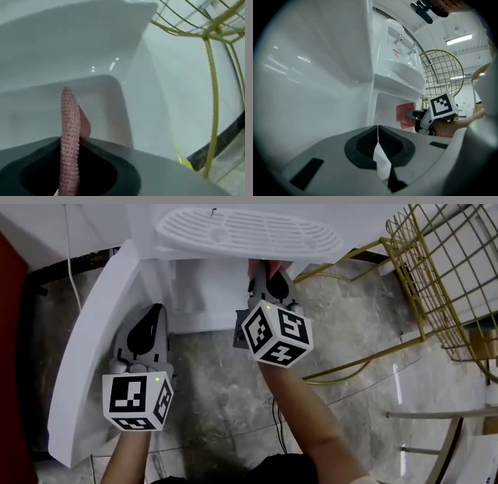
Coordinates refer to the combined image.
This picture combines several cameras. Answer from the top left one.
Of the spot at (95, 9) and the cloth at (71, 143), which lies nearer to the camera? spot at (95, 9)
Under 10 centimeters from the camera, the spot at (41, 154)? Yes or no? yes
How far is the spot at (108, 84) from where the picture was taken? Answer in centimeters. 9.9
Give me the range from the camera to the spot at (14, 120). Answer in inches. 7.3
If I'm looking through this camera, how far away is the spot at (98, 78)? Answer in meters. 0.096
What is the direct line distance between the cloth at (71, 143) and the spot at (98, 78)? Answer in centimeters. 5.6
